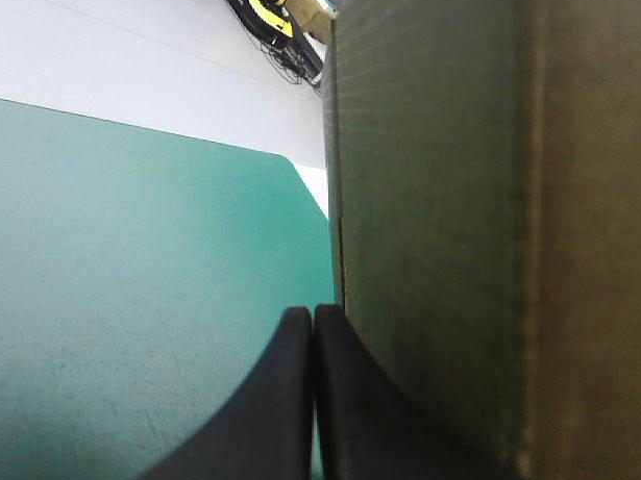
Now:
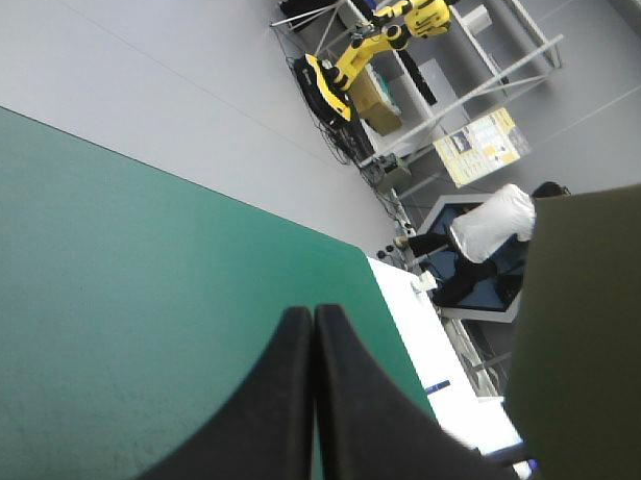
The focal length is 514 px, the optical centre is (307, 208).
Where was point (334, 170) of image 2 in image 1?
[287, 93]
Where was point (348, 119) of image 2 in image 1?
[290, 35]
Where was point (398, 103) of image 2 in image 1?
[338, 6]
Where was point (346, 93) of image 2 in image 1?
[283, 7]
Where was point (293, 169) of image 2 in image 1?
[239, 97]
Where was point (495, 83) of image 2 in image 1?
out of view
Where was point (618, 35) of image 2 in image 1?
out of view
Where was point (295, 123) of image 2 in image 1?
[233, 49]
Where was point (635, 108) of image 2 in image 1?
out of view
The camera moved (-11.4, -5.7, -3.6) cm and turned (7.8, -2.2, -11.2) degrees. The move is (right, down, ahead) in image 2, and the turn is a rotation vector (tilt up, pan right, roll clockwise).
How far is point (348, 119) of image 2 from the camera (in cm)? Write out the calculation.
Match in image 1: (290, 35)
Lens distortion: small
With the camera's turn undone = (290, 35) rotated by (-7.8, 2.2, 11.2) degrees = (336, 111)
Shift in x = 336 - 348 = -12 px
Pixels from centre = 336 - 307 = 29 px
Depth = (focal length * move right - pixels from centre * move ahead) / shift = (514 * (-11.4) - 29 * (-3.6)) / (-12) = (-5859.6 - (-104.4)) / (-12) = -5755.2 / (-12) = 479.6 cm
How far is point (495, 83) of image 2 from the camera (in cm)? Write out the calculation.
Match in image 1: out of view, so can't triangulate
Estimated depth: about 469.7 cm
